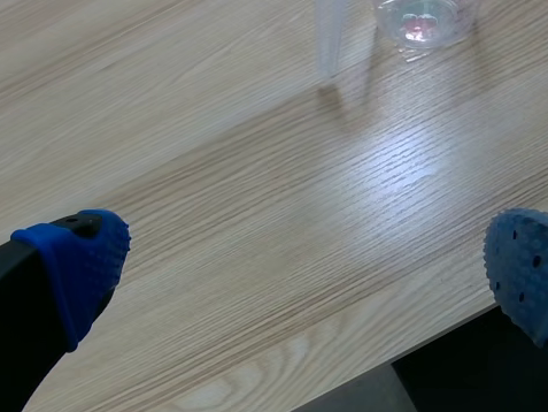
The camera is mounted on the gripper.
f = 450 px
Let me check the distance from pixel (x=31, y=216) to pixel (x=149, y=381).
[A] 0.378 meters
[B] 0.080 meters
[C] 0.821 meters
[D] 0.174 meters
[D] 0.174 meters
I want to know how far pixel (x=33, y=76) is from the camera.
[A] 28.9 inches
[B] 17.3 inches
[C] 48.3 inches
[B] 17.3 inches
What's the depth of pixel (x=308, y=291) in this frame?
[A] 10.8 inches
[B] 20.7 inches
[A] 10.8 inches
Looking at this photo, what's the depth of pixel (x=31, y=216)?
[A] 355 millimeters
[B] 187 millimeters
[A] 355 millimeters
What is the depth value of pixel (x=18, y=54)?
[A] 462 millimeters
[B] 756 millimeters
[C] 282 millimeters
[A] 462 millimeters
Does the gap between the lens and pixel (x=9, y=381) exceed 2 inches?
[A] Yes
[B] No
[A] Yes
